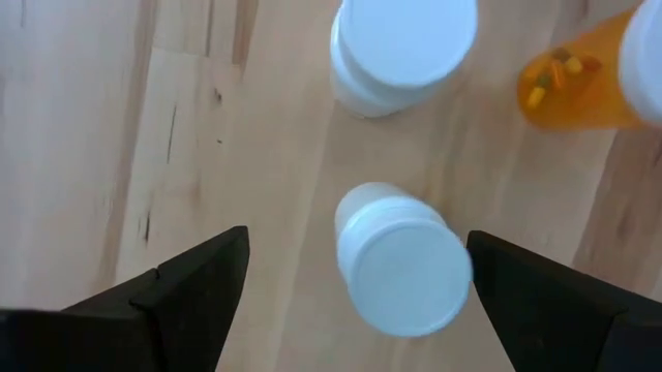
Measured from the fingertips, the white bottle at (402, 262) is 2 cm away.
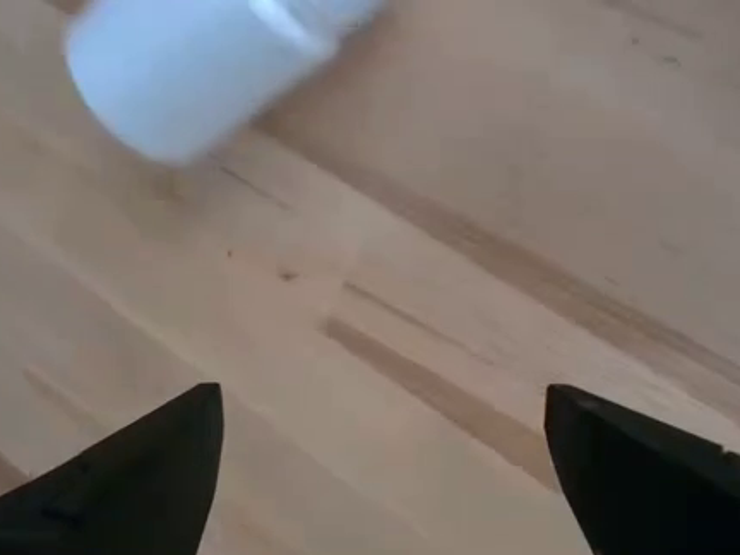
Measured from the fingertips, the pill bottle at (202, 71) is 8 cm away.
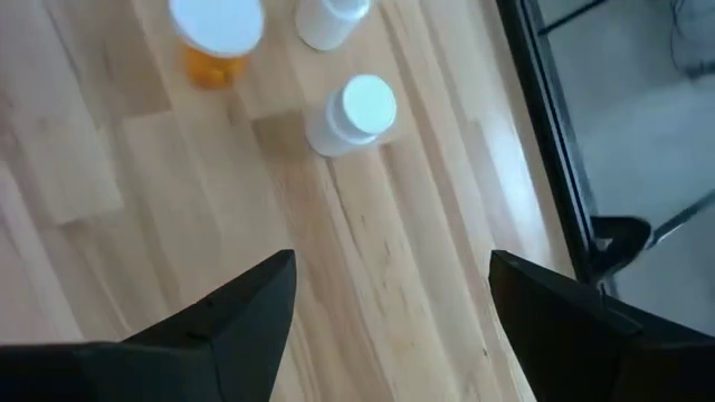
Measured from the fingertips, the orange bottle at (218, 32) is 15 cm away.
